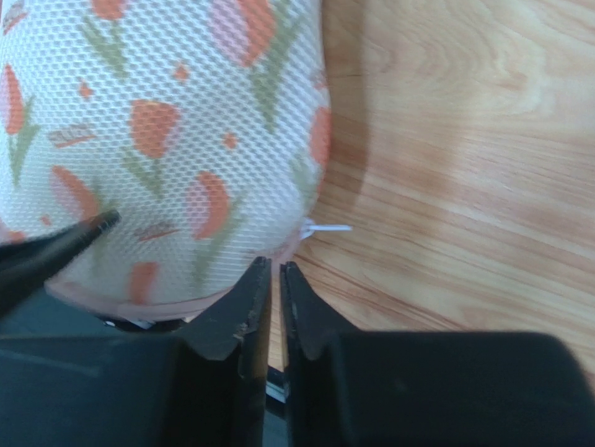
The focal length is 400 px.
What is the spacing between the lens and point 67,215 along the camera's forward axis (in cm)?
16.6

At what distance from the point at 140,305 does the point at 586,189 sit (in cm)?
19.3

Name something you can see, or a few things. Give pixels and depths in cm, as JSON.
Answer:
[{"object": "laundry bag", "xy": [154, 139], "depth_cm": 15.1}]

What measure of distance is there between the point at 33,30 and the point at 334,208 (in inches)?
5.54

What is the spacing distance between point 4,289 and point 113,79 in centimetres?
8.1

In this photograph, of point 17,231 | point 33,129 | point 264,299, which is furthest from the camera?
point 17,231

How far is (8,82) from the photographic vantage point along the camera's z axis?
151 millimetres

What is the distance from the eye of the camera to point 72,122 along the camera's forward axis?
5.92 inches

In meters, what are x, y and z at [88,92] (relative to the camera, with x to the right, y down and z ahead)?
(-0.079, -0.049, 0.145)

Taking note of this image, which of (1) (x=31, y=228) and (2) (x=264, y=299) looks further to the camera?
(1) (x=31, y=228)

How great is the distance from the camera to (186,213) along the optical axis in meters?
0.166

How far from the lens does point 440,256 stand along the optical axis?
18.0cm

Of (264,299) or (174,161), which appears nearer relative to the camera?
(264,299)

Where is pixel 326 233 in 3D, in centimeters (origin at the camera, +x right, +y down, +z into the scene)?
(1.4, 0.5, 19.4)

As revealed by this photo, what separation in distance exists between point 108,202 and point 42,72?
54 mm

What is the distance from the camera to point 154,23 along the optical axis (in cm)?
13.6

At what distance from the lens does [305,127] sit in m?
0.154

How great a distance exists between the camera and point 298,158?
15.8 cm
